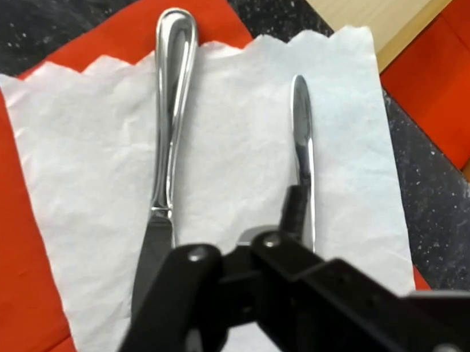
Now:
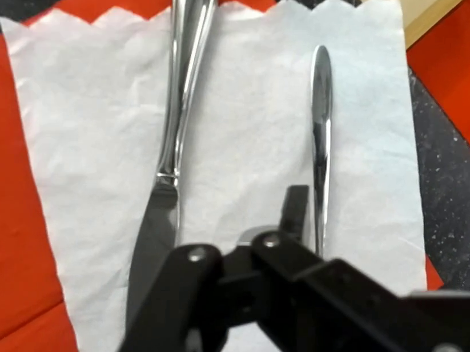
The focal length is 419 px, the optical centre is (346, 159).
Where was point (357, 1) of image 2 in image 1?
[329, 31]
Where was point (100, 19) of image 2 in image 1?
[90, 68]
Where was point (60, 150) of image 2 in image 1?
[59, 192]
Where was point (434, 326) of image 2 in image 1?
on the gripper
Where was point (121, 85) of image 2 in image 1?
[112, 127]
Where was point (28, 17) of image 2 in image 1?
[22, 71]
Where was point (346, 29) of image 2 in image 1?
[321, 59]
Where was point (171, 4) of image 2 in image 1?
[154, 49]
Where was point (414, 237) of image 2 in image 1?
[401, 248]
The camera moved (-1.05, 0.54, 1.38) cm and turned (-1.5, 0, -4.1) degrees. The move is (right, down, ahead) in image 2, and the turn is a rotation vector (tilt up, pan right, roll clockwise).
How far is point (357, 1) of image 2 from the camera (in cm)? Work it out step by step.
Match in image 1: (329, 31)
Lens distortion: small
Corrected for the turn = (329, 31) rotated by (1.5, 0, 4.1) degrees = (339, 18)
Shift in x = 339 − 357 = -18 px
Pixels from centre = 339 − 346 = -7 px
Depth = (focal length × move right − pixels from centre × move ahead) ÷ shift = (419 × (-1.05) − (-7) × 1.38) ÷ (-18) = (-439.95 − (-9.66)) ÷ (-18) = -430.29 ÷ (-18) = 23.9 cm
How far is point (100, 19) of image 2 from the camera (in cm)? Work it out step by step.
Match in image 1: (90, 68)
Lens distortion: small
Corrected for the turn = (90, 68) rotated by (1.5, 0, 4.1) degrees = (96, 38)
Shift in y = 38 − 19 = 19 px
Pixels from centre = 38 − 159 = -121 px
Depth = (focal length × move down − pixels from centre × move ahead) ÷ shift = (419 × 0.54 − (-121) × 1.38) ÷ 19 = (226.26 − (-166.98)) ÷ 19 = 393.24 ÷ 19 = 20.7 cm
